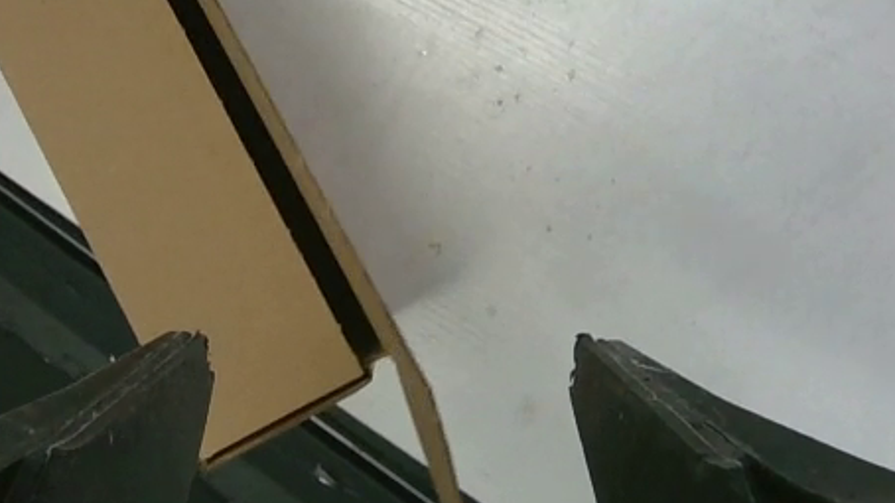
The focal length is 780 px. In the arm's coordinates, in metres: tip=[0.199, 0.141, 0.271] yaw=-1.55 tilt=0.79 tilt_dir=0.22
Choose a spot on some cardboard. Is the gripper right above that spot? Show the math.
Cardboard: at (209, 225)
Where the gripper would land: (488, 179)
Offset right in the picture ~ -0.075 m
Offset up in the picture ~ -0.002 m
Picture right, in the arm's axes = (cos(yaw), sin(yaw)) = (cos(-1.55), sin(-1.55)) = (0.021, -1.000)
Picture up, in the arm's axes = (-sin(yaw), cos(yaw)) = (1.000, 0.021)
Move = offset right * picture right + offset up * picture up = -0.075 * (0.021, -1.000) + (-0.002) * (1.000, 0.021) = (-0.004, 0.075) m
New position = tip + move = (0.199, 0.141) + (-0.004, 0.075) = (0.195, 0.216) m
Length of the move = sqrt((-0.004)**2 + 0.075**2) = 0.075 m
Lined up (within 0.02 m)? 0.075 >= 0.02, so no
